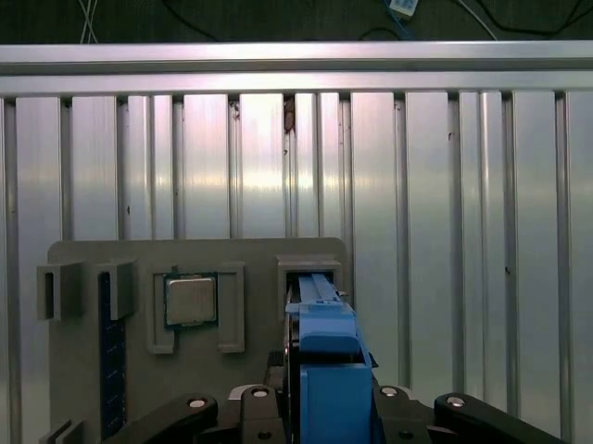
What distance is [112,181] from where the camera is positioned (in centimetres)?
26.3

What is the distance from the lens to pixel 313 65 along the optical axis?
267 millimetres

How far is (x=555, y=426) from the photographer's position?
26.8cm

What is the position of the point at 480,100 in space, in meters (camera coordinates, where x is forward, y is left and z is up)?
(0.269, -0.137, 0.093)

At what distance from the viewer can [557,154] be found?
27.1cm

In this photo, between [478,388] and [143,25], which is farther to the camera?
[143,25]

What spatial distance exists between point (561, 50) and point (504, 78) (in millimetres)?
46

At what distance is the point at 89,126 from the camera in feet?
0.860

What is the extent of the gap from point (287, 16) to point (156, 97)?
1000 millimetres

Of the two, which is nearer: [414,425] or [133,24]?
[414,425]

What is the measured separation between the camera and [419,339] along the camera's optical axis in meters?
0.267

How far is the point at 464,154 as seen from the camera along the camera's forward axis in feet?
0.881

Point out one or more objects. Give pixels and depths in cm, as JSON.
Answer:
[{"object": "disk", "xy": [324, 362], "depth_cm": 11.6}, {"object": "small square chip", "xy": [192, 298], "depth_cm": 24.6}, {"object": "tray", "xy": [264, 306], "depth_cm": 25.4}]

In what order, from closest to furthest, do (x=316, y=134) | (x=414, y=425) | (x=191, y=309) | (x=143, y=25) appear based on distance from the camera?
(x=414, y=425) < (x=191, y=309) < (x=316, y=134) < (x=143, y=25)

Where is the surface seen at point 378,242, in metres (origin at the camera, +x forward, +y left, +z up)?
(0.266, -0.061, -0.012)

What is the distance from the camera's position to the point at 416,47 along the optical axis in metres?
0.265

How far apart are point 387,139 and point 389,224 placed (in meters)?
0.062

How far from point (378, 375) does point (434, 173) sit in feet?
0.500
